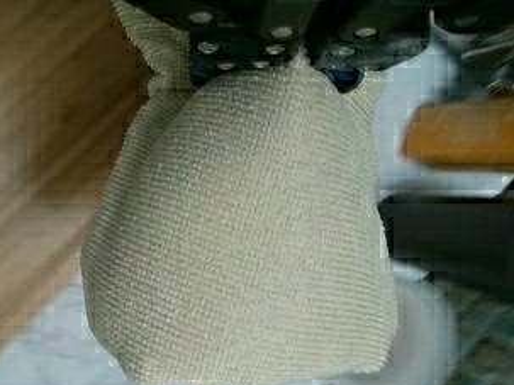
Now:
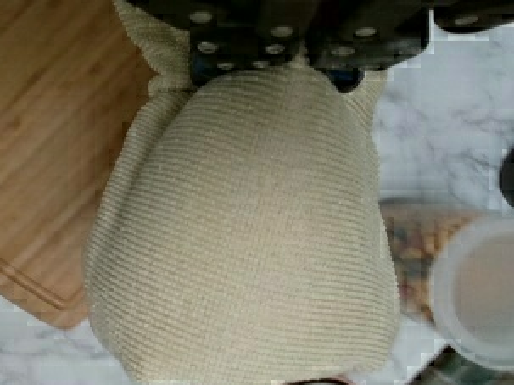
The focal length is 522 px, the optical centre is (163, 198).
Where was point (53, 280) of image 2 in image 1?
out of view
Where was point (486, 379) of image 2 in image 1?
out of view
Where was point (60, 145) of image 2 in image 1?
out of view
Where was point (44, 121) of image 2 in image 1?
out of view
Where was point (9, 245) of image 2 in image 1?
out of view
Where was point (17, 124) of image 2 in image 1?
out of view
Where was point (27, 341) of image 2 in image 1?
out of view
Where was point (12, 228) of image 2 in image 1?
out of view
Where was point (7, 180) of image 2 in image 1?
out of view
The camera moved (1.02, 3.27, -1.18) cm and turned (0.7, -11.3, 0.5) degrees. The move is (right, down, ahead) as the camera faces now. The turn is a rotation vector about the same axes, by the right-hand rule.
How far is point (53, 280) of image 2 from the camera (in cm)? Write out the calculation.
In image 1: out of view, so can't triangulate
Depth by eye ~ 44.6 cm
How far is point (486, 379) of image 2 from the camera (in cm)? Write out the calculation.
In image 1: out of view, so can't triangulate
Depth by eye ~ 43.1 cm
